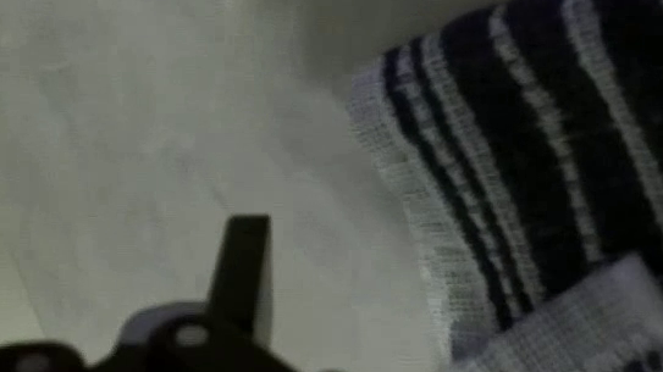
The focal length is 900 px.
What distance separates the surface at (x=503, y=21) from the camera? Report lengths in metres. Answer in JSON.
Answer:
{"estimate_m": 0.192}
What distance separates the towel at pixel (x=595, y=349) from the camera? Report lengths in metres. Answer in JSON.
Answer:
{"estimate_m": 0.196}
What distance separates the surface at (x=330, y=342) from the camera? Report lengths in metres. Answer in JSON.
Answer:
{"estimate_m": 0.297}
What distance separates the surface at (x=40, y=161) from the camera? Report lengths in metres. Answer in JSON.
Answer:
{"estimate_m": 0.410}
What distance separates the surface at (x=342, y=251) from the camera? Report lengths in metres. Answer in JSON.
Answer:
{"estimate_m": 0.279}
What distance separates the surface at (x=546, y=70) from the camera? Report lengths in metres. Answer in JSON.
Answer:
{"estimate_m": 0.186}
